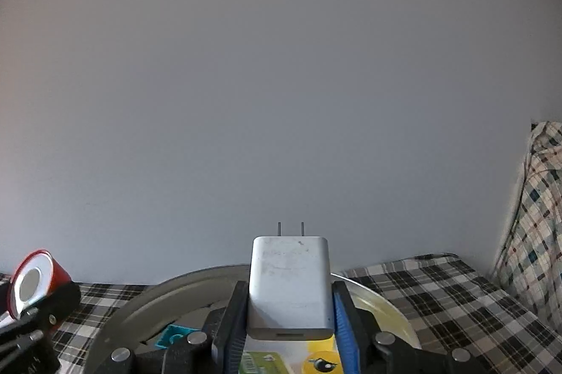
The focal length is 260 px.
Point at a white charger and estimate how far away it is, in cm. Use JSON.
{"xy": [291, 297], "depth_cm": 10.3}
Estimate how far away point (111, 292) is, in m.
0.326
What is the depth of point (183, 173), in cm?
32.1
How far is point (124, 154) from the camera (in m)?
0.300
